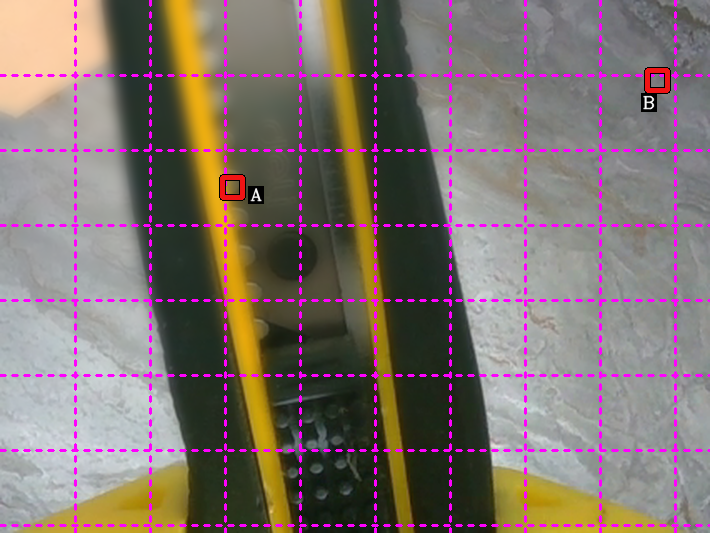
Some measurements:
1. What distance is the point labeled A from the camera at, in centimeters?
7.4 cm.
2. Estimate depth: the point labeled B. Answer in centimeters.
24.0 cm.
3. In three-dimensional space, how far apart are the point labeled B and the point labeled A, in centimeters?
21.6 cm.
